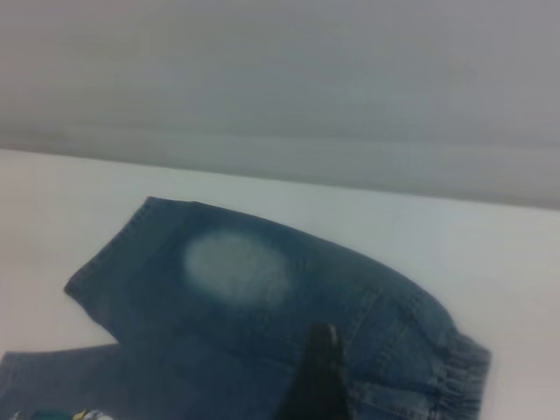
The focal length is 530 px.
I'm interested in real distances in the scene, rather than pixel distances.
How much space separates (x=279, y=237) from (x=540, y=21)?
0.395 metres

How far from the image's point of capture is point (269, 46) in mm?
700

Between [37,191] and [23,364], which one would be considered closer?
[23,364]

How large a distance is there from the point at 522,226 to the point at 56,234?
640mm

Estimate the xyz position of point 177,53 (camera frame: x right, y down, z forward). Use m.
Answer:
(-0.136, -0.224, 0.746)

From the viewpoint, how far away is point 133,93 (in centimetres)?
82.6

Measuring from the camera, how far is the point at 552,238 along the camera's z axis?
2.161ft

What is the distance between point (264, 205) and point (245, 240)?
81 mm

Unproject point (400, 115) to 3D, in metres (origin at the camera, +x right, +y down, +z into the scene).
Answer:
(0.174, -0.138, 0.742)

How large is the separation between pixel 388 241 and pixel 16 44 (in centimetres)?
62.1

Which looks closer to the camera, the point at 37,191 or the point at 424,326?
the point at 424,326

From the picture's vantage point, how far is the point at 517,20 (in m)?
0.597

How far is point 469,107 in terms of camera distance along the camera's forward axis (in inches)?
27.72

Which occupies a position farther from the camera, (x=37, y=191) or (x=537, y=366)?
(x=37, y=191)

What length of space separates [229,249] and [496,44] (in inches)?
16.21

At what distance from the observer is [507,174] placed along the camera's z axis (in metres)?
0.761

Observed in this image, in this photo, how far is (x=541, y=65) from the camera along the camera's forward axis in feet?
2.081

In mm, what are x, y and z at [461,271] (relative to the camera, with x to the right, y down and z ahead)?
(225, 69, 645)

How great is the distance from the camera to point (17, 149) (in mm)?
1013

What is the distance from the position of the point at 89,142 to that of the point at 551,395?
792 mm

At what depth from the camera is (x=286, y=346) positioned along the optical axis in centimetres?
60.0
